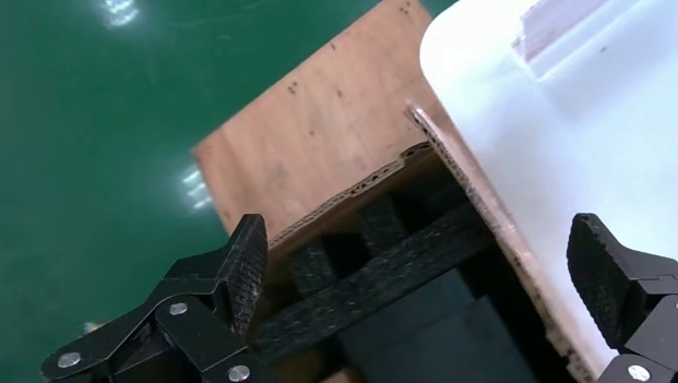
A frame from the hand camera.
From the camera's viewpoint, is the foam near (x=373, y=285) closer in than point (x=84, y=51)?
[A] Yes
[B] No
[A] Yes
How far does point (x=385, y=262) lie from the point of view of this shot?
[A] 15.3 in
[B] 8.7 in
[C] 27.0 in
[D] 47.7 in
[A] 15.3 in
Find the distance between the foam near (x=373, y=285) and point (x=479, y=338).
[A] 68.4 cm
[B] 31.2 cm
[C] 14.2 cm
[C] 14.2 cm
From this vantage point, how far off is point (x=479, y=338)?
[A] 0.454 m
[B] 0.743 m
[A] 0.454 m
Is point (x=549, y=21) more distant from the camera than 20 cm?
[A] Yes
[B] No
[A] Yes
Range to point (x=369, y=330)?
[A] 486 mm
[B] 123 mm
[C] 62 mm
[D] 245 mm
[A] 486 mm
